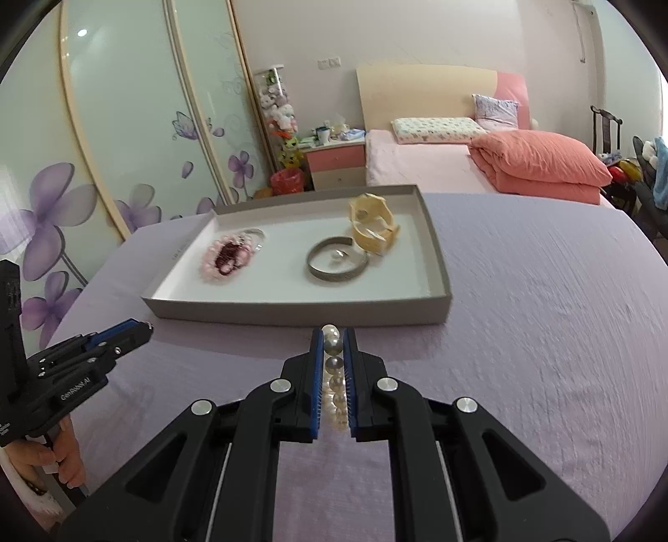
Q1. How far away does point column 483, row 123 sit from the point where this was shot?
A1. 57.5 in

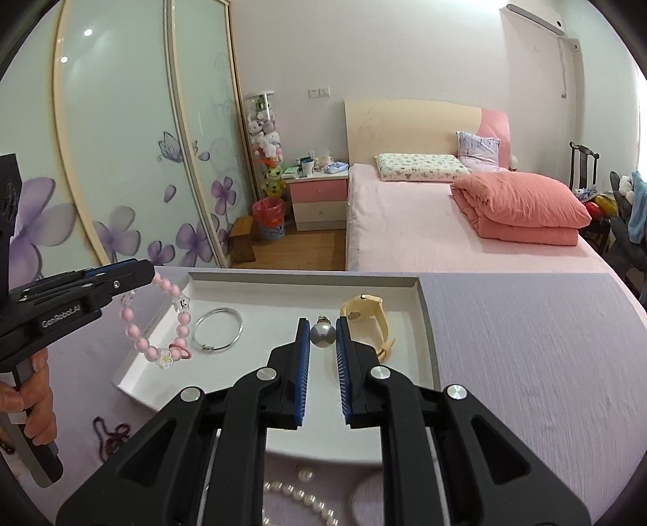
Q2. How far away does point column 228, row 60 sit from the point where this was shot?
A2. 56.9 in

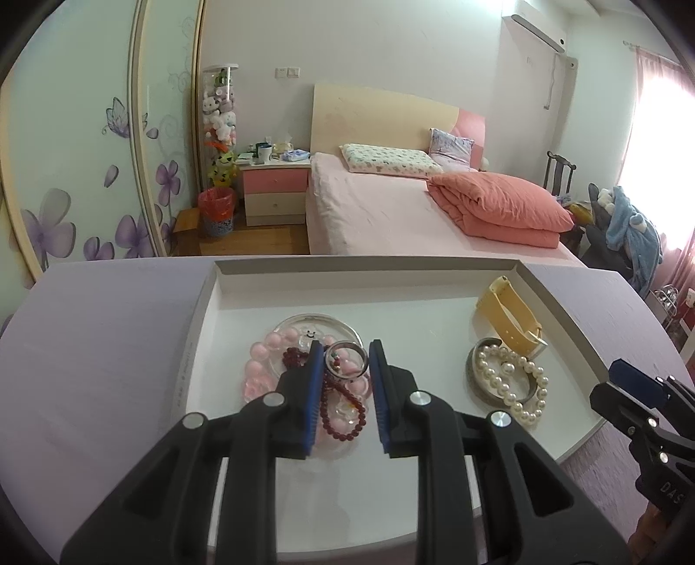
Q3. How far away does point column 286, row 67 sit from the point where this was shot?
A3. 55.0 in

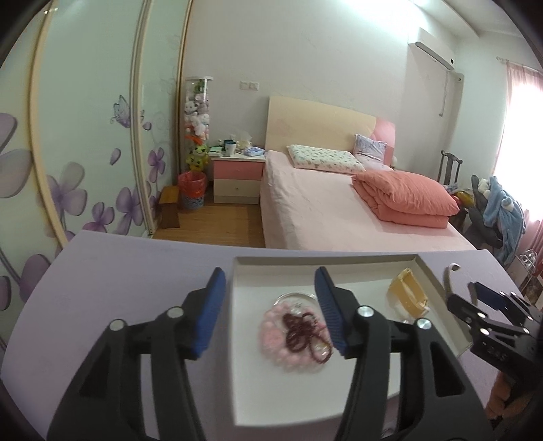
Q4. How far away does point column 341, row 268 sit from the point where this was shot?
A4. 11.6 in

